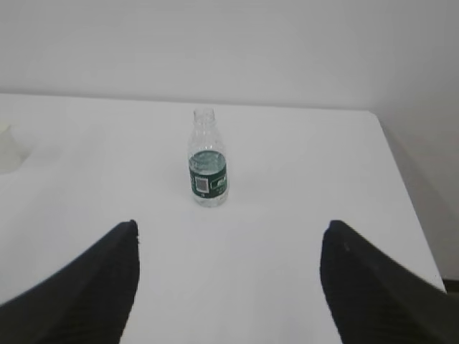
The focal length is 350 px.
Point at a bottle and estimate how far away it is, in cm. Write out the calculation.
Location: (206, 148)
Opposite edges: (189, 158), (224, 156)
Size in pixels = √((224 - 189)² + (158 - 156)²) = 35 px
Real size ≈ 5.4 cm
Distance = focal length × real size / size in pixels = 350 × 5.4 / 35 = 54.0 cm
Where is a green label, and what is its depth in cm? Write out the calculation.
Location: (206, 185)
Opposite edges: (191, 184), (226, 180)
Size in pixels = √((226 - 191)² + (184 - 180)²) = 35 px
Real size ≈ 5.5 cm
Distance = focal length × real size / size in pixels = 350 × 5.5 / 35 = 55.0 cm
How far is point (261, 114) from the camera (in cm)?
79.9
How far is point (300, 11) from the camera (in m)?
0.692
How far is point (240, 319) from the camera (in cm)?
41.9
